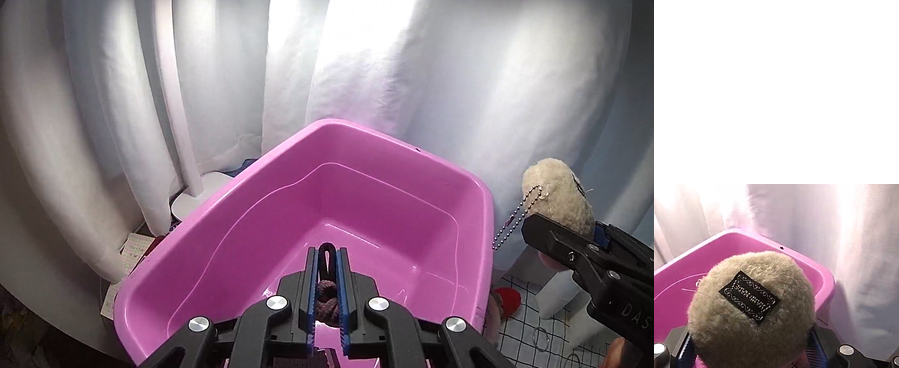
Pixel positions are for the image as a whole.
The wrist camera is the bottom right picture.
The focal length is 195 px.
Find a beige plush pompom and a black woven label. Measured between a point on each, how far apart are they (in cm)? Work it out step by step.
Beige plush pompom: at (750, 316), depth ≈ 8.2 cm
Black woven label: at (749, 297), depth ≈ 8.6 cm
Gap across the image ≈ 0.8 cm
Depth gap = 8.6 - 8.2 = 0.4 cm
Total distance = sqrt(gap across the image^2 + depth gap^2) = sqrt(0.8^2 + 0.4^2) = 0.9 cm
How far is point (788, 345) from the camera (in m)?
0.083
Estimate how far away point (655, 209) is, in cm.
44.4
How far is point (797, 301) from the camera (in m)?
0.088
